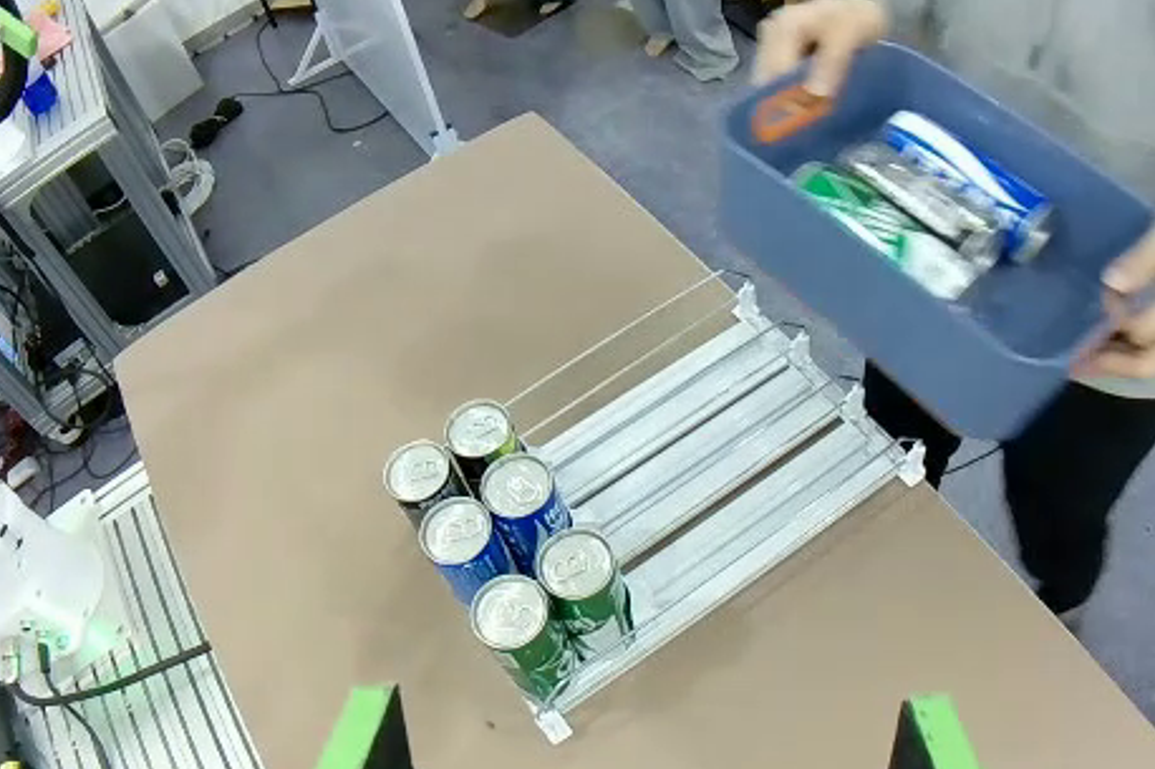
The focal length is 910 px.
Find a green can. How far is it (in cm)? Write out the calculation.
Location: (576, 566)
Edge pixels: (550, 604), (620, 574)
Size in pixels = √((620 - 550)² + (604 - 574)²) = 76 px
Real size ≈ 5.1 cm
Distance = focal length · real size / size in pixels = 910 · 5.1 / 76 = 61.1 cm
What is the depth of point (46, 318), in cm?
192.1
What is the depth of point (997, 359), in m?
0.47
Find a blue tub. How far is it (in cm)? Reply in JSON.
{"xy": [1020, 361], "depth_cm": 46.1}
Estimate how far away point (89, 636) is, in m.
0.90
